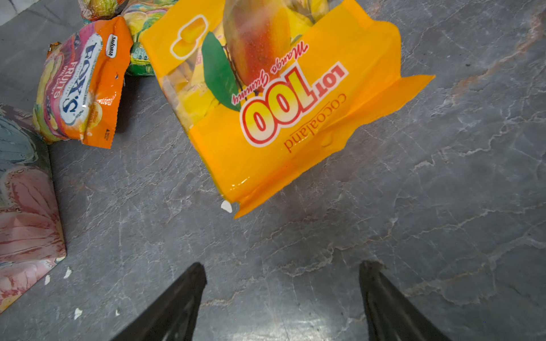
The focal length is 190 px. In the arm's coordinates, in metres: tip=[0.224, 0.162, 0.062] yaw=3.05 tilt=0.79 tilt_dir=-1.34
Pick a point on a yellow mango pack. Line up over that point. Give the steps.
Yellow mango pack: at (275, 75)
Where the gripper would land: (301, 258)
Error right in the image ~ -0.001 m
Error up in the image ~ 0.104 m
Image right, in the arm's axes = (cos(yaw), sin(yaw)) = (cos(3.05), sin(3.05)) = (-0.996, 0.091)
Image up, in the arm's axes = (-sin(yaw), cos(yaw)) = (-0.091, -0.996)
Move = error right * image right + error up * image up = -0.001 * (-0.996, 0.091) + 0.104 * (-0.091, -0.996) = (-0.008, -0.104) m
New position = tip + move = (0.224, 0.162) + (-0.008, -0.104) = (0.216, 0.058) m
Length of the move = sqrt((-0.008)**2 + (-0.104)**2) = 0.104 m
Lined up before the move (within 0.02 m)? 0.104 >= 0.02, so no
